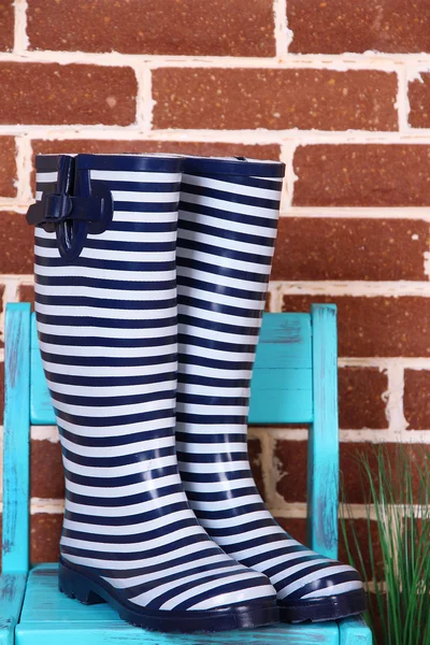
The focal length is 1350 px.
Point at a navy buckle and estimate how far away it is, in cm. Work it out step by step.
Pixel: (73, 209)
Edge pixels: (65, 258), (75, 159)
Span in pixels = sqrt((75 - 65)**2 + (258 - 159)**2) = 100 px
Actual span ~ 8.4 cm
Depth = focal length * actual span / span in pixels = 1350 * 8.4 / 100 = 113.4 cm
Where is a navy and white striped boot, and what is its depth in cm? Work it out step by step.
Pixel: (124, 397)
Edge pixels: (82, 155), (166, 629)
Span in pixels = sqrt((166 - 82)**2 + (629 - 155)**2) = 481 px
Actual span ~ 41.0 cm
Depth = focal length * actual span / span in pixels = 1350 * 41.0 / 481 = 115.1 cm
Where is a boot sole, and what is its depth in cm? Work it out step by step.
Pixel: (167, 618)
Edge pixels: (59, 588), (278, 620)
Span in pixels = sqrt((278 - 59)**2 + (620 - 588)**2) = 221 px
Actual span ~ 17.7 cm
Depth = focal length * actual span / span in pixels = 1350 * 17.7 / 221 = 108.1 cm
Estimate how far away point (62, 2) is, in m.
1.487
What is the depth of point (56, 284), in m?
1.162
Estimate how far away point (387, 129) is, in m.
1.526
